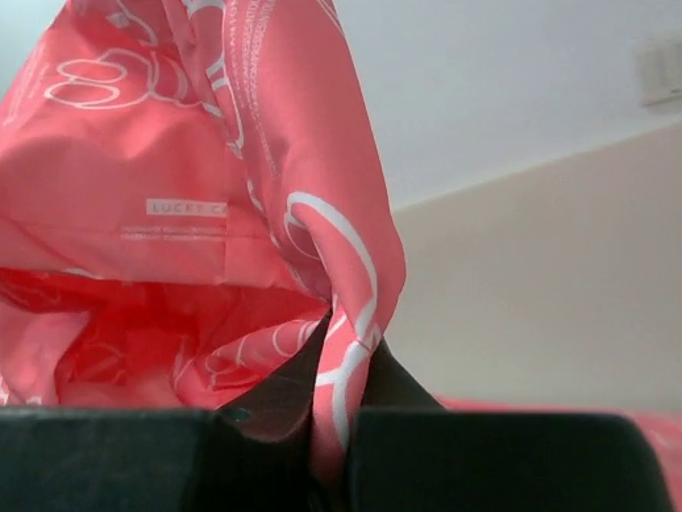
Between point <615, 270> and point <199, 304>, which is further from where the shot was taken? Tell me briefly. Probably point <615, 270>.
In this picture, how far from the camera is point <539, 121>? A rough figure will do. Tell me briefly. Roughly 76 centimetres.
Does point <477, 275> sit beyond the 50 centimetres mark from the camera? Yes.
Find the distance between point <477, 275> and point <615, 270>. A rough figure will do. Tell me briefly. Straight line: 23 centimetres.
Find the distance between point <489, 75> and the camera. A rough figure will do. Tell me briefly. 78 centimetres.
